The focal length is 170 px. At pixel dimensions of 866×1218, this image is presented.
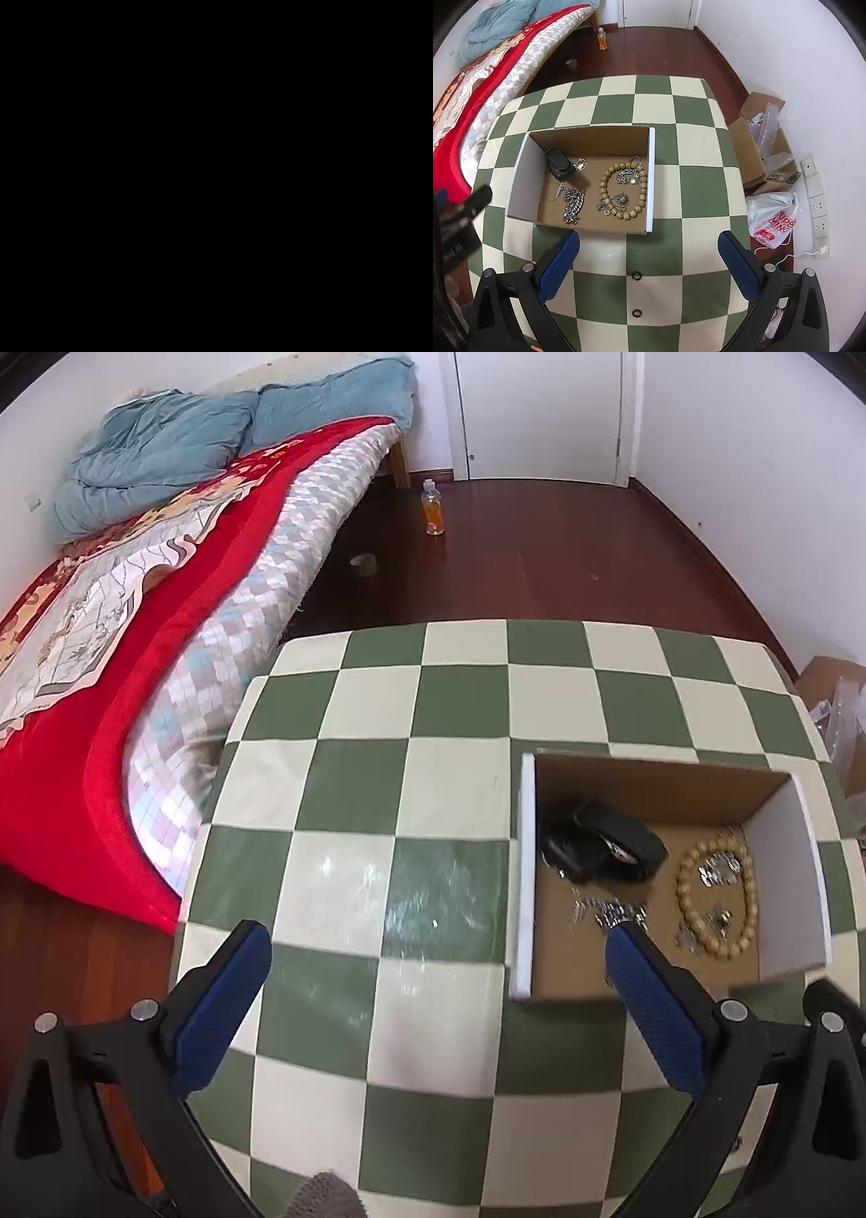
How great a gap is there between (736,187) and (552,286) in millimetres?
268

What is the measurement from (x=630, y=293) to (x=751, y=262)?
17.9 cm

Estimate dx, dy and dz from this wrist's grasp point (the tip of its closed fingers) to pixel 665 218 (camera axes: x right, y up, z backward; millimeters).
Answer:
(23, -11, -96)

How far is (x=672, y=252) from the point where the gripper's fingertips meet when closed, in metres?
0.103

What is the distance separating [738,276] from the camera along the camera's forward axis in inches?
2.91

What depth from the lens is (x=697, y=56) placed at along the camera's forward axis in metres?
1.109

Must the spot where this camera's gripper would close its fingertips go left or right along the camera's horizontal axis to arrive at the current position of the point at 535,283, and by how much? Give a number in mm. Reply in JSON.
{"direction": "left", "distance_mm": 54}

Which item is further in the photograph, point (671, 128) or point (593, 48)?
point (593, 48)

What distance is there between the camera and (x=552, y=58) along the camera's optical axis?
1080 millimetres

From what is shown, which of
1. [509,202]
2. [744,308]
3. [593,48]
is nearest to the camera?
[509,202]

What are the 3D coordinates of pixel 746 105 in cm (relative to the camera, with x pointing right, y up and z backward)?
(43.2, 34.6, -58.7)

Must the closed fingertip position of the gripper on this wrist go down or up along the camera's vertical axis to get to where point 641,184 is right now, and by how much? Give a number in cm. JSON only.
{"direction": "up", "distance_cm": 3.6}

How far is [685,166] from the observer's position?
251 millimetres

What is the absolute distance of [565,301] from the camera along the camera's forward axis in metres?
0.178

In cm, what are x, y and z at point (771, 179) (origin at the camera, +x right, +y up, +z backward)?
(50.3, 2.1, -54.9)

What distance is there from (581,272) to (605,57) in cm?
147.7

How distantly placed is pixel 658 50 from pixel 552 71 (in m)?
0.925

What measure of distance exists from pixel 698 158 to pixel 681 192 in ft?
0.213

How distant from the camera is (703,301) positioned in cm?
18.5

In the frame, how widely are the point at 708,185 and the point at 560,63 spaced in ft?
5.286

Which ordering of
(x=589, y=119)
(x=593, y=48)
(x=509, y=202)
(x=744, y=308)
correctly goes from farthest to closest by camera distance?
(x=593, y=48) → (x=589, y=119) → (x=744, y=308) → (x=509, y=202)

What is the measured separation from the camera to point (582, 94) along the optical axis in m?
0.301

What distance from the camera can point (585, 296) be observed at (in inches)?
7.23

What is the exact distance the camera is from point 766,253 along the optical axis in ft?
1.966

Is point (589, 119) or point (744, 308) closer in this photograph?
point (744, 308)

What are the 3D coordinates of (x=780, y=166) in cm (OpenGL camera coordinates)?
(58.0, 7.7, -56.2)

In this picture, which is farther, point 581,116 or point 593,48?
point 593,48
